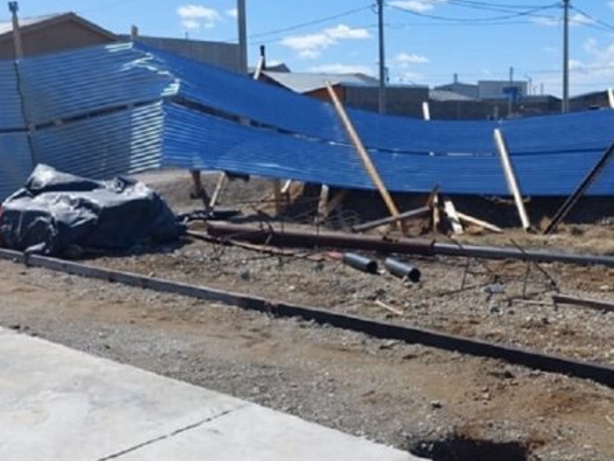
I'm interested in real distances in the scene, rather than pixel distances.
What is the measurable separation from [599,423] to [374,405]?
57.2 inches

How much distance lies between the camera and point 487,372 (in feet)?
19.2

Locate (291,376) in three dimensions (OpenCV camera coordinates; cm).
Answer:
(-11, 109, 594)

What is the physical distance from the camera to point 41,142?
17.7 m

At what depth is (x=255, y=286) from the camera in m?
9.31

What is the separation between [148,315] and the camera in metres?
8.14

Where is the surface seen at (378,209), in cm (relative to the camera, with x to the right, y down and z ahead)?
(146, -42, 1618)

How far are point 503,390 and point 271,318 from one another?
2.91 metres

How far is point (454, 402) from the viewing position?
17.3ft

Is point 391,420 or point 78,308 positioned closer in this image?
point 391,420

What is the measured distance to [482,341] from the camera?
6448 mm

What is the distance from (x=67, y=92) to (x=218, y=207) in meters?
4.10

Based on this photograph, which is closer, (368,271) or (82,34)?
(368,271)

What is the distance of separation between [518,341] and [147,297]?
422 centimetres

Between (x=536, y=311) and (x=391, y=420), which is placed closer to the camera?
(x=391, y=420)

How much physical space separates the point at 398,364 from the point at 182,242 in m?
6.62

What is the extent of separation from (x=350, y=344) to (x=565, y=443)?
8.35 feet

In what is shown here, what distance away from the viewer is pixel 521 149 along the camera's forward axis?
16.8m

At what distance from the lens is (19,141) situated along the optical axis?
17.7 m

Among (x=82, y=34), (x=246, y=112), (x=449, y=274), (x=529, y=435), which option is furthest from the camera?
(x=82, y=34)

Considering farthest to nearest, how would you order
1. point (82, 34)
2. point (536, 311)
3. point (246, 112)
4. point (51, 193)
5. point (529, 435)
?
point (82, 34), point (246, 112), point (51, 193), point (536, 311), point (529, 435)

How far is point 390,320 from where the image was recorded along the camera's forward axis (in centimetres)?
748

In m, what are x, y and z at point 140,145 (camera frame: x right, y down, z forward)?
(-3.31, -1.69, 16.43)
